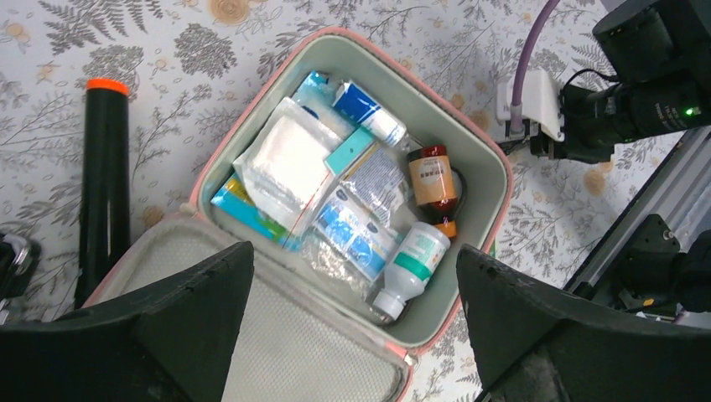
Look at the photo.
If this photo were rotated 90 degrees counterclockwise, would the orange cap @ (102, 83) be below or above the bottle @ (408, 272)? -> below
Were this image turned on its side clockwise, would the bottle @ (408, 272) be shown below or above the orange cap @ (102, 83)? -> below
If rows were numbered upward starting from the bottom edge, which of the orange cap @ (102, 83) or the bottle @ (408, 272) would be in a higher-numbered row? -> the orange cap
